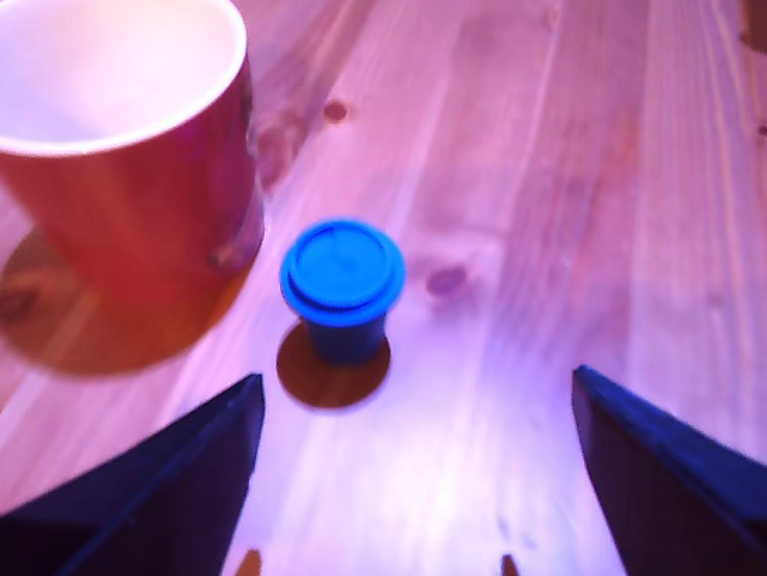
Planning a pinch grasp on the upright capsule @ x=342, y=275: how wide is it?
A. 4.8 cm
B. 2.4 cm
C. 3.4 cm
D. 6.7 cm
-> C
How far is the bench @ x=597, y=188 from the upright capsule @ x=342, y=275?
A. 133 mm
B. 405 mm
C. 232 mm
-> A
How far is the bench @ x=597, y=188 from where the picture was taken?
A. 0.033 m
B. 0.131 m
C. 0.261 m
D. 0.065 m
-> C
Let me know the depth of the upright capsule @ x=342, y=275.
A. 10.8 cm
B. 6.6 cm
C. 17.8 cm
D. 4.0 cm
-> C
